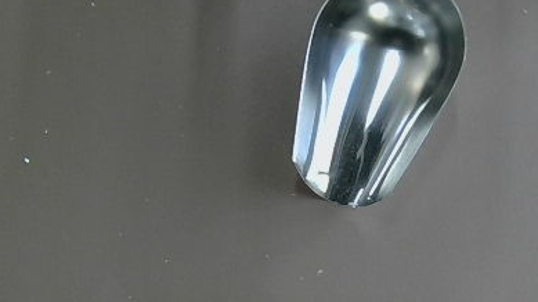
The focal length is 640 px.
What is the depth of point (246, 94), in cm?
43.7
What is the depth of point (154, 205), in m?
0.427
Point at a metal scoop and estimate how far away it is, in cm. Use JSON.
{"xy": [387, 40], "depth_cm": 41.6}
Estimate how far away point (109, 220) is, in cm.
42.7
